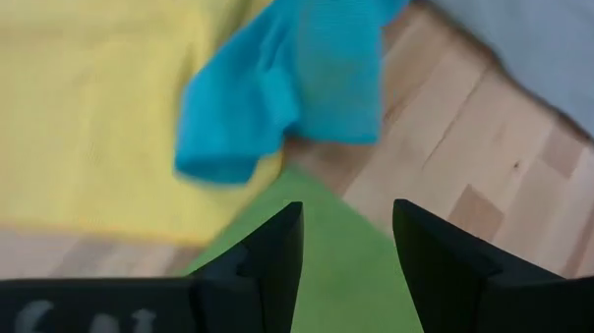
Q1. Drag the yellow towel @ (x=110, y=39) horizontally toward the nearest side edge of the frame. Which of its sides is at the back, right or left?
A1. Right.

Q2. Would you need to subtract from the yellow towel @ (x=110, y=39)'s x-coordinate to reach the centre's x?
A2. No.

